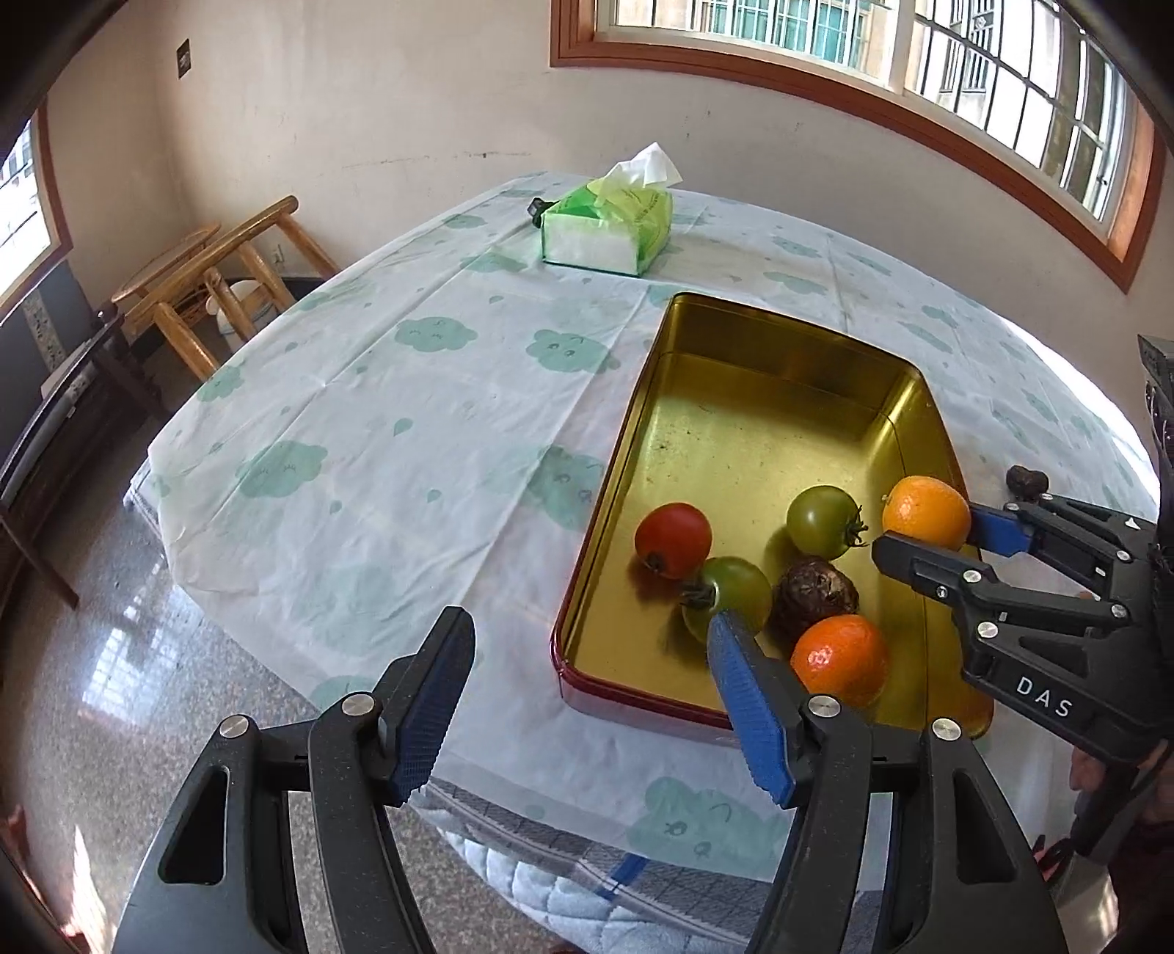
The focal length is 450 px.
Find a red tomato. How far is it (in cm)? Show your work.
Pixel: (674, 538)
Endpoints: (649, 569), (699, 511)
Apparent size = √((699 - 649)² + (569 - 511)²) = 77 px
Real size ≈ 3.2 cm
Distance = focal length · real size / apparent size = 450 · 3.2 / 77 = 18.7 cm
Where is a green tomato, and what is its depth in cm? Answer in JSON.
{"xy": [735, 584], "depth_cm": 16.0}
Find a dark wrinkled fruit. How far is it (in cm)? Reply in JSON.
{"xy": [813, 591], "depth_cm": 16.7}
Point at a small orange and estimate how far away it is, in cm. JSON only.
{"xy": [923, 508], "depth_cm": 14.0}
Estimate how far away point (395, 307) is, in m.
0.331
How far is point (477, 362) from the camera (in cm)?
28.4
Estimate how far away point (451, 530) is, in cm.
20.7
